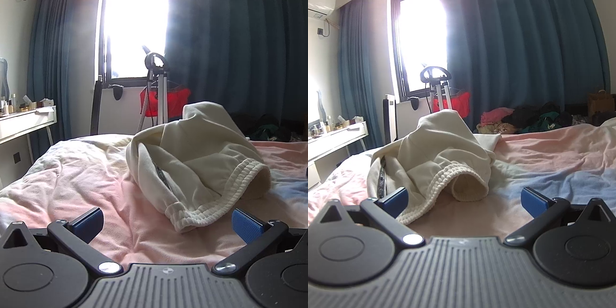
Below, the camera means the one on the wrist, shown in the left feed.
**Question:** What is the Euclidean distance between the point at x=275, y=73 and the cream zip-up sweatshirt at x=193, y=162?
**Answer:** ~168.9 centimetres.

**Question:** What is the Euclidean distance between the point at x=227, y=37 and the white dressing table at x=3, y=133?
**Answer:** ~190.7 centimetres.

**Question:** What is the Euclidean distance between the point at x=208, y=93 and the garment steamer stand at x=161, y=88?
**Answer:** ~63.4 centimetres.

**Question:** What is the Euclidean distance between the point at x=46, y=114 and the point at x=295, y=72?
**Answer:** ~233.6 centimetres.

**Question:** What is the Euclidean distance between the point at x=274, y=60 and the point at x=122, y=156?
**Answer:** ~172.4 centimetres.

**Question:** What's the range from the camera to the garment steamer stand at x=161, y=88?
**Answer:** ~117.9 centimetres.

